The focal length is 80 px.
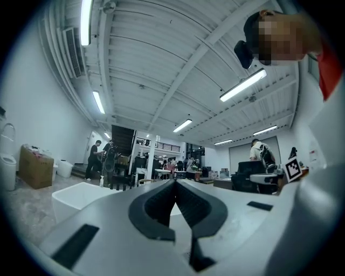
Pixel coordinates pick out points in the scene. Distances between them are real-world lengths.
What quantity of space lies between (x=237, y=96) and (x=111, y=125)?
5.745 m

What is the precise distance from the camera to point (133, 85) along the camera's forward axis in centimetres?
186.5

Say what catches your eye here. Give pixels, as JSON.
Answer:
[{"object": "tub", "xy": [80, 197]}]

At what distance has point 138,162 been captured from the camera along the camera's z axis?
3727mm

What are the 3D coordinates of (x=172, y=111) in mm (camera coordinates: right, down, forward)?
(-47, -994, 2898)

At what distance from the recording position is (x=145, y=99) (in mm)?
2400

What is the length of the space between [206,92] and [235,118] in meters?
1.877

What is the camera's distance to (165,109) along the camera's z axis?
284.3 cm

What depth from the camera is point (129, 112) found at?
121.73 inches

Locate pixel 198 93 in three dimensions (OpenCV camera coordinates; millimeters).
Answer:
(692, -1237, 2024)

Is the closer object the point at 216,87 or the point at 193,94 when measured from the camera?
the point at 216,87

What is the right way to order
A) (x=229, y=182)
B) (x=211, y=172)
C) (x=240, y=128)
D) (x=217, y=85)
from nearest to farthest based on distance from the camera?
(x=229, y=182) → (x=217, y=85) → (x=240, y=128) → (x=211, y=172)

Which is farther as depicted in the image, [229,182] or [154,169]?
[154,169]

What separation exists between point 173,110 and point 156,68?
5.064 ft

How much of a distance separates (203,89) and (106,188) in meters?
2.889

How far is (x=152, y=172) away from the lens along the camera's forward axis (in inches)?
154.78

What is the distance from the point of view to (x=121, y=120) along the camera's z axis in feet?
11.955

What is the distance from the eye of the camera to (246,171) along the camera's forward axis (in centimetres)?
75.9
